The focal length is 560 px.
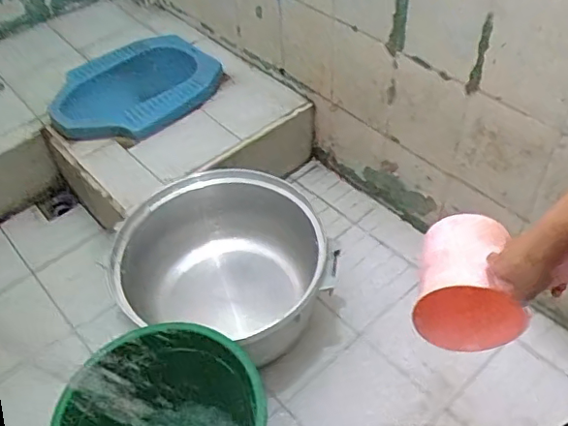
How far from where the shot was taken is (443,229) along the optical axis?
0.752 metres

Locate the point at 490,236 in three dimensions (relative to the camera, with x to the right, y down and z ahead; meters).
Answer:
(0.265, 0.030, 0.712)

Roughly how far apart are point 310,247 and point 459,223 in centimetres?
81.6

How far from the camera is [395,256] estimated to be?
1505mm

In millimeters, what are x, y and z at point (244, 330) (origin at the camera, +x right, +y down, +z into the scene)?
(-102, 307, 1451)

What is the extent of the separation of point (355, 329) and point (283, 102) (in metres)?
0.709

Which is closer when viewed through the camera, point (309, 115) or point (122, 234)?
point (122, 234)

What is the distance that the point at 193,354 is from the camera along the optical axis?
41.58 inches

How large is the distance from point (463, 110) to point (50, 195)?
1.224m

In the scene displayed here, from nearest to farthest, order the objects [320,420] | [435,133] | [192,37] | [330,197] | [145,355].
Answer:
[145,355]
[320,420]
[435,133]
[330,197]
[192,37]

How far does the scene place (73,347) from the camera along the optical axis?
142.2 cm

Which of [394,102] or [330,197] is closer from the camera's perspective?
[394,102]

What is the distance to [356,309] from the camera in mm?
1396

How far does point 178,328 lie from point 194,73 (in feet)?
3.030

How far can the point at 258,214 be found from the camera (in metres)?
1.484

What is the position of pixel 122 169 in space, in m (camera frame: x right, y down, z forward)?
(-0.429, -0.115, 1.480)

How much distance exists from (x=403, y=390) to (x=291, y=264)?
0.446 m

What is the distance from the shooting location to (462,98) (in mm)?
1218

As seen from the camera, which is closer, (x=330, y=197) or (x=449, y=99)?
(x=449, y=99)

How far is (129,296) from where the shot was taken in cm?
136.3

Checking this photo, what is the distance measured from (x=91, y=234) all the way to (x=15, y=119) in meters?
0.428

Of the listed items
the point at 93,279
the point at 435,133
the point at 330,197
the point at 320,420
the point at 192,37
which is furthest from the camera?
the point at 192,37

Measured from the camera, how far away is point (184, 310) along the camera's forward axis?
1.411 m
